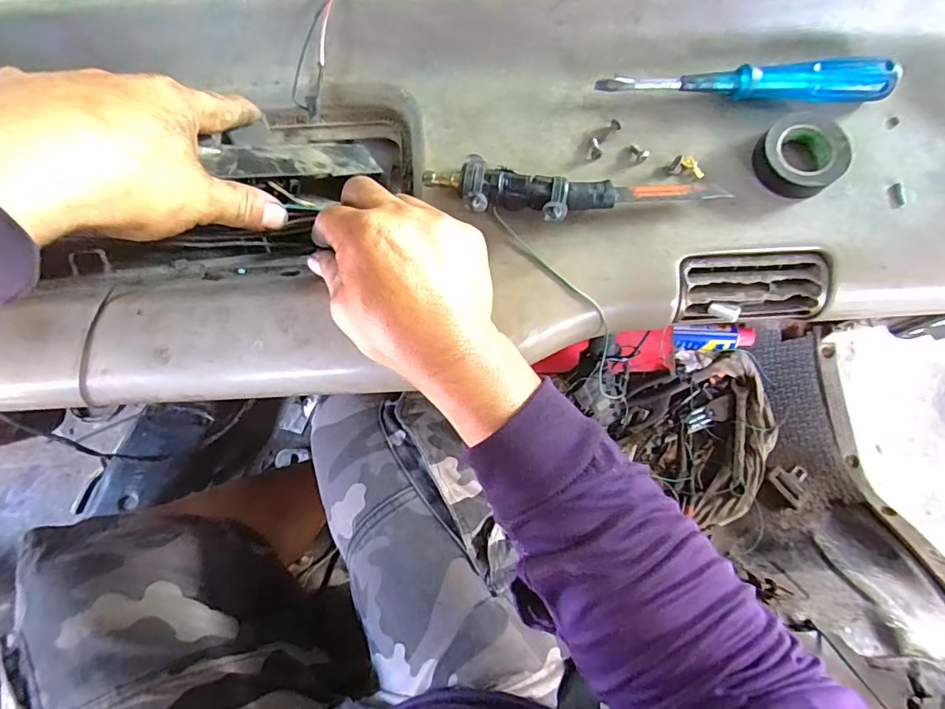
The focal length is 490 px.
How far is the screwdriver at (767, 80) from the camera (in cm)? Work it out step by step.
Edge pixels: (597, 80), (898, 80)
True span across the line of sight ≈ 20.6 cm
Span in the image = 898 - 597 = 301 px
Distance from the camera = focal length × true span / span in the image = 490 × 20.6 / 301 = 33.5 cm
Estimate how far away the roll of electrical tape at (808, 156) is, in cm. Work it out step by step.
Edge pixels: (751, 156), (852, 156)
True span across the line of sight ≈ 6.8 cm
Span in the image = 852 - 751 = 101 px
Distance from the camera = focal length × true span / span in the image = 490 × 6.8 / 101 = 33.0 cm
